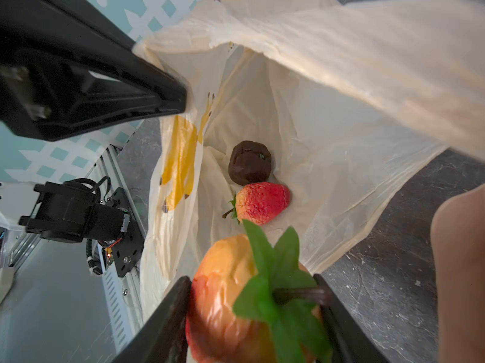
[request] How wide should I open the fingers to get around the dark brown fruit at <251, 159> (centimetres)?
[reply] Around 5.9 centimetres
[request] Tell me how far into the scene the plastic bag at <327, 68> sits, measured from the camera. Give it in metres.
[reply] Around 0.065 metres
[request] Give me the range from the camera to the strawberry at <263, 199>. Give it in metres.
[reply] Around 0.255 metres
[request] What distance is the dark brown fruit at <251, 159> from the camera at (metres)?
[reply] Around 0.278 metres
